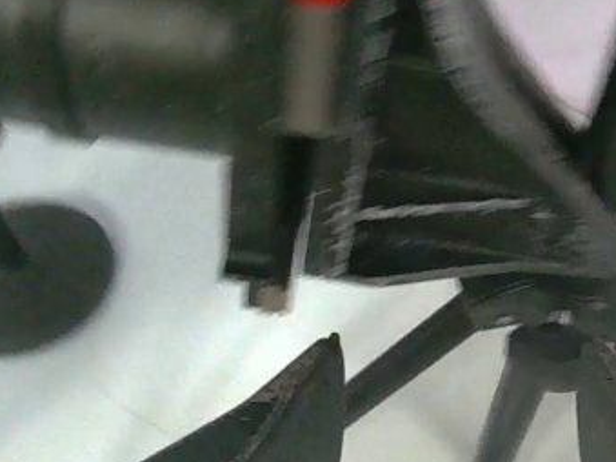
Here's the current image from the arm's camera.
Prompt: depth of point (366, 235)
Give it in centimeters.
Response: 19 cm.

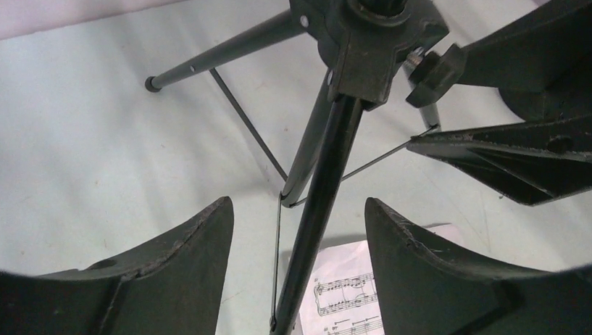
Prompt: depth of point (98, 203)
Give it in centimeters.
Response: 32 cm.

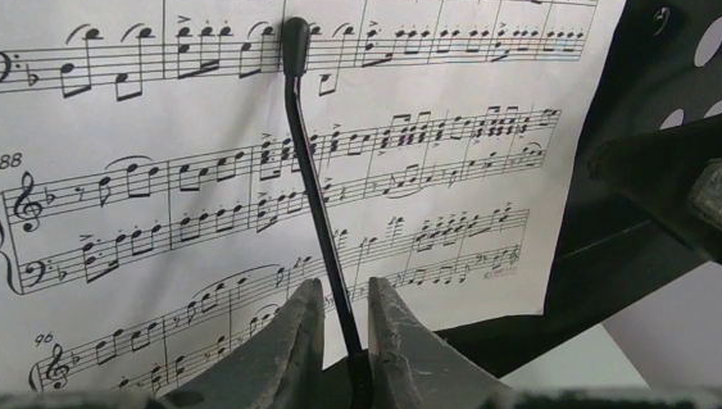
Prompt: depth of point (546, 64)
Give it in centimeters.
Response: 18 cm.

